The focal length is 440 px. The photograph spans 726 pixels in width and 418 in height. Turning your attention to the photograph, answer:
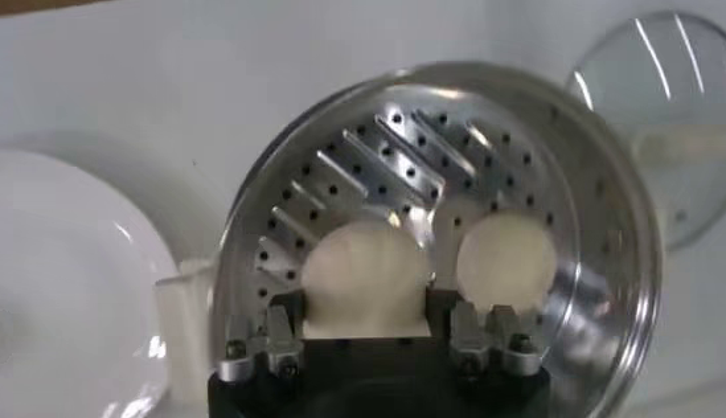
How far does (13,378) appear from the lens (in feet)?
1.424

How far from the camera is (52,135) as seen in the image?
40.5cm

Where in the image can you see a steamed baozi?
(365, 266)

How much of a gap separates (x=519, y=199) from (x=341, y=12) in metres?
0.256

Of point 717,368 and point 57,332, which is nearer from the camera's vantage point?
point 57,332

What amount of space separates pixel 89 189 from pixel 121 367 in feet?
0.625

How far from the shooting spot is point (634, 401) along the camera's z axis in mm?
610

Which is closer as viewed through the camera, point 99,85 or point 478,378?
point 478,378

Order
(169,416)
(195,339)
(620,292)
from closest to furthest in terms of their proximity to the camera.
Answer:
(195,339) < (620,292) < (169,416)

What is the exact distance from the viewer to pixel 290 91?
442 mm

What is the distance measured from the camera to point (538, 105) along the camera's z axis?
28.4 cm

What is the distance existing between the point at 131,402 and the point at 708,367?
0.756m

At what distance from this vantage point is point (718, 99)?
542 mm

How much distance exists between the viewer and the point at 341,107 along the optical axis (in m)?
0.303

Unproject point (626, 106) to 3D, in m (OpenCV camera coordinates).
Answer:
(0.314, -0.122, 0.521)

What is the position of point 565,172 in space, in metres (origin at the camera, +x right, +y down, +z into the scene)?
(0.159, -0.029, 0.343)

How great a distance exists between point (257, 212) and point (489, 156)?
180 millimetres

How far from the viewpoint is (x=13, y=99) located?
393 millimetres
